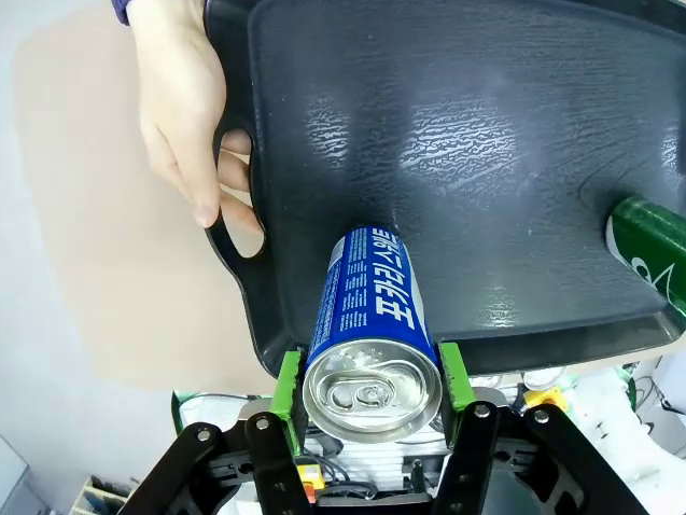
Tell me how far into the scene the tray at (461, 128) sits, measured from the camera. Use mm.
232 mm.
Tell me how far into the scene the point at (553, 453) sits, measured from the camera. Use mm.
82 mm.
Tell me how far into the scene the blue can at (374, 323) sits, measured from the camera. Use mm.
135 mm.
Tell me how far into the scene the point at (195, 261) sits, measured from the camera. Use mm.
482 mm.
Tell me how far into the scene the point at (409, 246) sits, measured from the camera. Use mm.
269 mm.
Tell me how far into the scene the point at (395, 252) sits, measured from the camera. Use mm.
209 mm.
